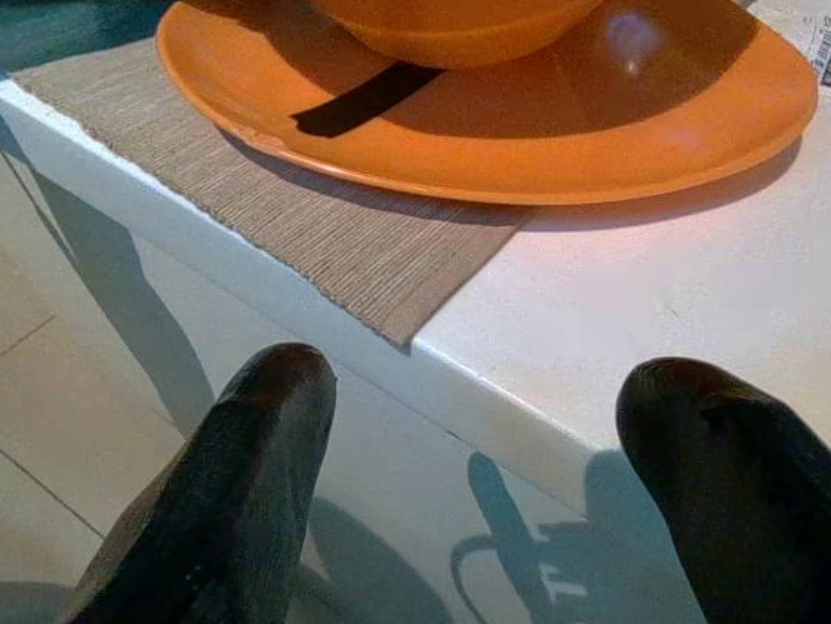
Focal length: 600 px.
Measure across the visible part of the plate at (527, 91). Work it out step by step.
Physical size ≈ 20.6 cm
Edge pixels: (181, 91), (816, 91)
Apparent size = 816 - 181 = 635 px
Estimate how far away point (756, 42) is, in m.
0.23
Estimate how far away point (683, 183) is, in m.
0.18
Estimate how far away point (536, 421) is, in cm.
15.0
